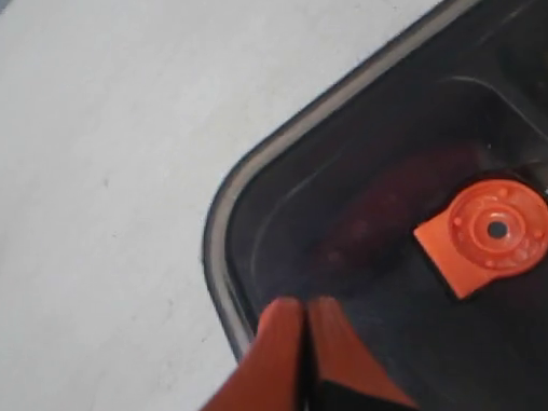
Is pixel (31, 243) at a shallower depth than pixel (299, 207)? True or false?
False

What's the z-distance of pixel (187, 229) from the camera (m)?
0.302 m

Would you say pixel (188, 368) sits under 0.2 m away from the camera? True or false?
False

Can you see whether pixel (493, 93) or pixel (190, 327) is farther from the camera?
Pixel (190, 327)

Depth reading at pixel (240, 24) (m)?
0.330 m

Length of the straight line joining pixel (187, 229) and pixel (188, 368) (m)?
0.075 m

